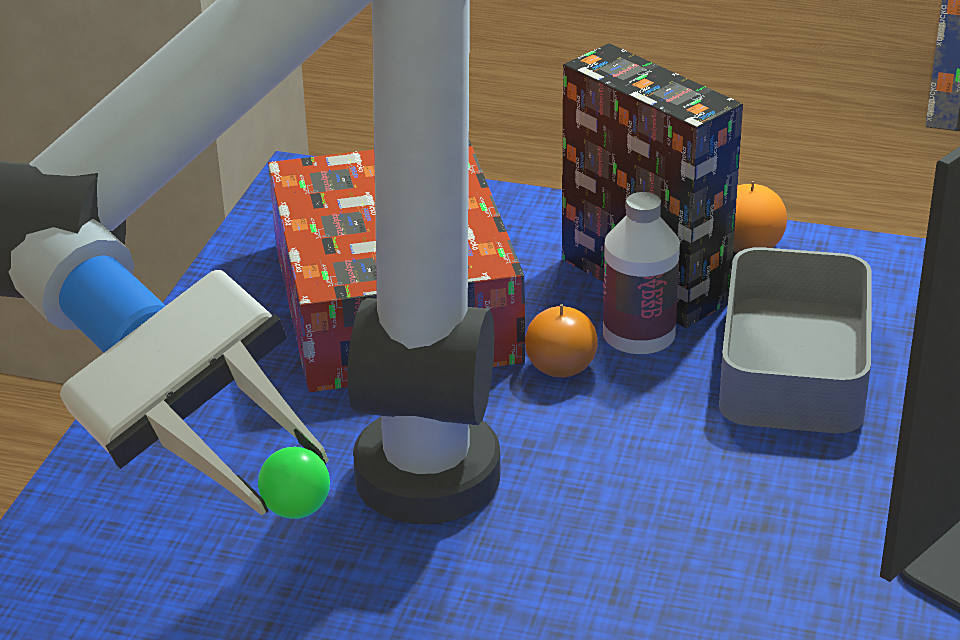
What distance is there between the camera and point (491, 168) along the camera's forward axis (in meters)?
3.811

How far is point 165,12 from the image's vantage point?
2.760 m

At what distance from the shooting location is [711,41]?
4.243 metres

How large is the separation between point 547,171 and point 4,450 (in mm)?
1249

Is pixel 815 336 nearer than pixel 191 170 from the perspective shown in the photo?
Yes

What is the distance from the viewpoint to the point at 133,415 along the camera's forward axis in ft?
3.841

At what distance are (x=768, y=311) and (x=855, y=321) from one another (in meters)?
0.080

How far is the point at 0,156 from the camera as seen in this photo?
3002 mm

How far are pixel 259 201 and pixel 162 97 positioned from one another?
2.195ft

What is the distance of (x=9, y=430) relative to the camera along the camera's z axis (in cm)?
315.1

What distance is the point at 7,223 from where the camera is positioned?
1.254 meters

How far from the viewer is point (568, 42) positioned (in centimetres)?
425.3

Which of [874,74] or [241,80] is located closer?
[241,80]

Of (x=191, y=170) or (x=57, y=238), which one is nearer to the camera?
(x=57, y=238)

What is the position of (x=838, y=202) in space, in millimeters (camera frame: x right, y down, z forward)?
(692, -227, 3682)

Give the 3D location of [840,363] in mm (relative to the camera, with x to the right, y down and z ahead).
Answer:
(321, 39, 1698)

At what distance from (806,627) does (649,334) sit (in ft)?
1.191
